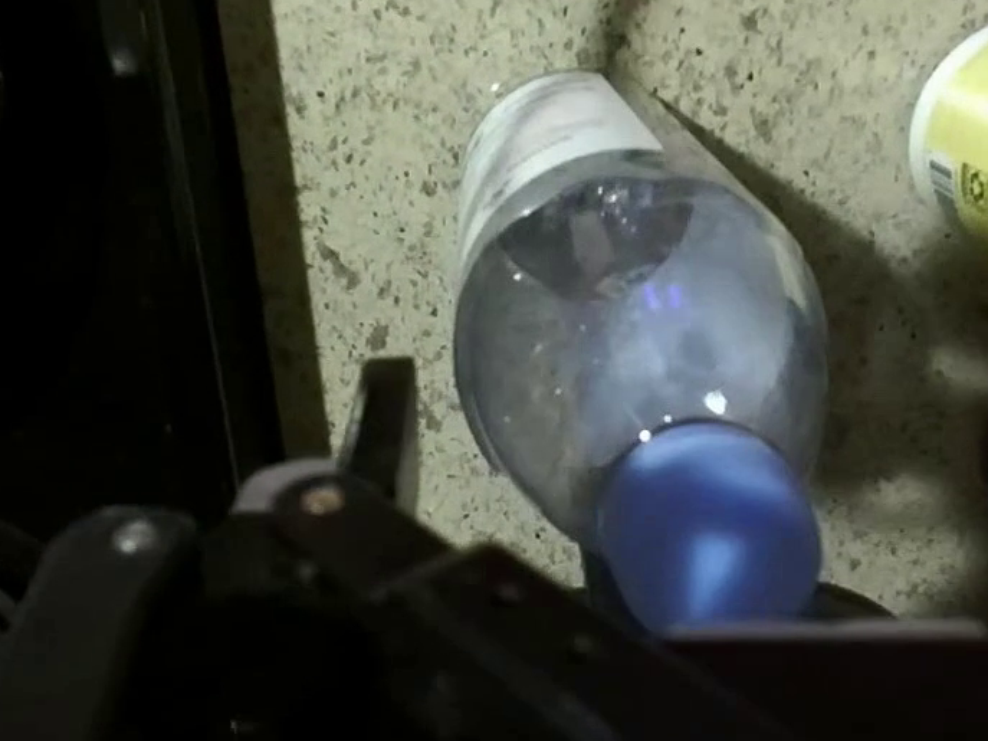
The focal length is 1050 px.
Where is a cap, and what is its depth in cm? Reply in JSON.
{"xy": [708, 528], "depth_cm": 15.9}
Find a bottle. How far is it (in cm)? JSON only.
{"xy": [637, 294], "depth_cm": 18.8}
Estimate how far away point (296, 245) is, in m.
0.393
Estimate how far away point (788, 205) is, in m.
0.396
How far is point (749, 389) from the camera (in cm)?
18.2
